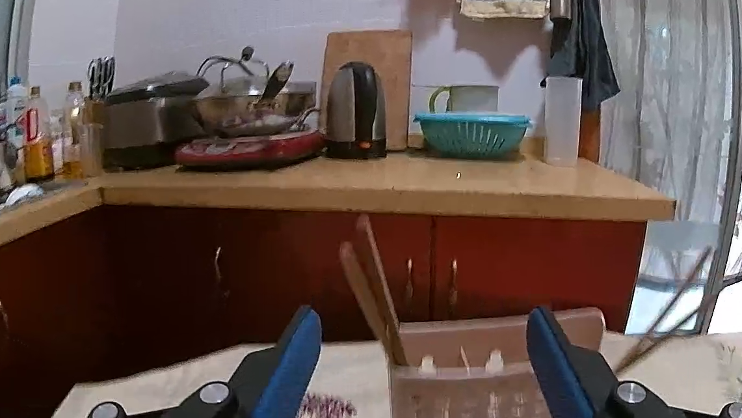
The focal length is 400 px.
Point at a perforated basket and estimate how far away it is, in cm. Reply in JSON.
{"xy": [456, 135], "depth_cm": 90.7}
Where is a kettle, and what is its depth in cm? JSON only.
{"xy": [354, 115], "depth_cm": 88.0}
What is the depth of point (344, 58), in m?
1.087
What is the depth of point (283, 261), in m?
0.674
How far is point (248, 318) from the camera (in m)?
0.711
